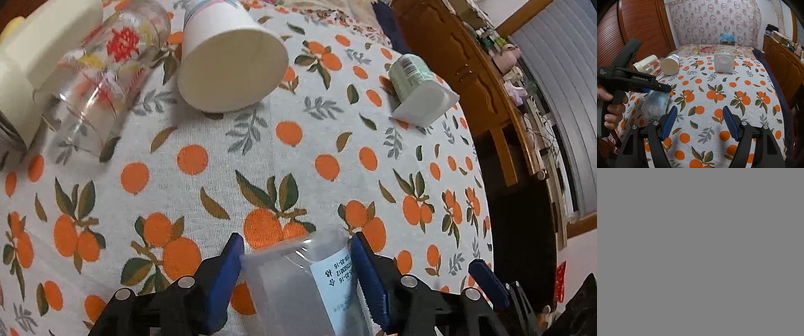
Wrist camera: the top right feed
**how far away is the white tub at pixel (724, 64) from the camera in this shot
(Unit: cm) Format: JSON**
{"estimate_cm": 23.6}

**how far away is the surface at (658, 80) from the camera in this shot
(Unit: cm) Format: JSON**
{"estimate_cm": 28.6}

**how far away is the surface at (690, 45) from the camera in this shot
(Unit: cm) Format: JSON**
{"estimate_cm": 136.2}

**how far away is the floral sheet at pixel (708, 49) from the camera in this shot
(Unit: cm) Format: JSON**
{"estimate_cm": 112.8}

